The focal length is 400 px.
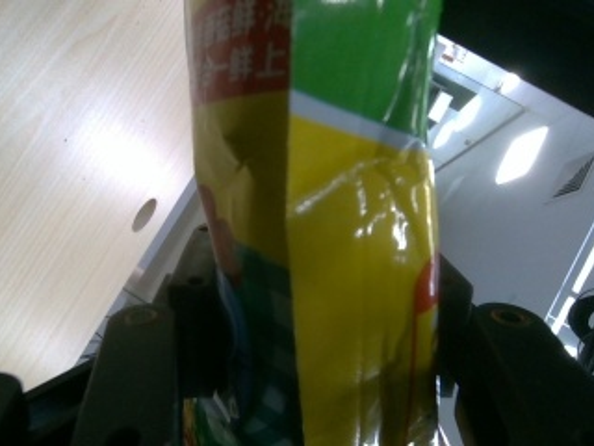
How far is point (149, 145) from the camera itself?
1.369ft

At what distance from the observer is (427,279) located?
6.9 centimetres

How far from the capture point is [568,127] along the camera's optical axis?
3217 mm

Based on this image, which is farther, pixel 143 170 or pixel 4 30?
pixel 143 170

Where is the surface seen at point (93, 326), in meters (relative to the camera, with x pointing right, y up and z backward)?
(-0.293, -0.148, -0.556)

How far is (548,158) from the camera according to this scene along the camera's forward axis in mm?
3187

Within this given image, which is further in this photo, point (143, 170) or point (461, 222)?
point (461, 222)

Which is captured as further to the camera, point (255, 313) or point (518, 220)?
point (518, 220)

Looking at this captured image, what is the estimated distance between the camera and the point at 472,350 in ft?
0.235

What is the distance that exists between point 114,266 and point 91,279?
46mm

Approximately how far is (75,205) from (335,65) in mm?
351

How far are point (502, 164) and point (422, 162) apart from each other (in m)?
3.740

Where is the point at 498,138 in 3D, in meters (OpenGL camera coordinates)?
(1.700, 0.719, -3.572)

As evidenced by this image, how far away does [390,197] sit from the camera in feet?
0.214

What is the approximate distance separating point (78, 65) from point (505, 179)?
3530 millimetres

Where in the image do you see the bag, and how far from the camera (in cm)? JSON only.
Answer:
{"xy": [335, 223], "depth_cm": 6.2}

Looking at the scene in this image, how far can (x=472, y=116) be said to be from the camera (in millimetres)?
3738

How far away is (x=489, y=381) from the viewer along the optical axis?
0.065 metres
